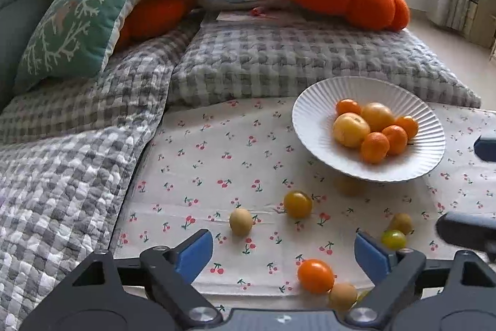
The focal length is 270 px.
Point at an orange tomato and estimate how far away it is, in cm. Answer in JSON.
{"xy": [314, 274], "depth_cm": 23.1}
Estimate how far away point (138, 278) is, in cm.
8.1
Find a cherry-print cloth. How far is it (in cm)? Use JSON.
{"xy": [213, 160], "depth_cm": 35.2}
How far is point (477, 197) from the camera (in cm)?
31.0
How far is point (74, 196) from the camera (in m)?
0.249
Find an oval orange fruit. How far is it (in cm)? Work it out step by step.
Position in the image: (375, 144)
Edge pixels: (366, 162), (382, 133)
Span in the image = sqrt((382 - 366)**2 + (162 - 133)**2) = 33 px
Actual span ~ 3.9 cm
Distance from the camera = focal length * actual span / span in the image = 270 * 3.9 / 33 = 31.9 cm
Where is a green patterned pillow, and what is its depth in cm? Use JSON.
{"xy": [73, 40], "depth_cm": 32.6}
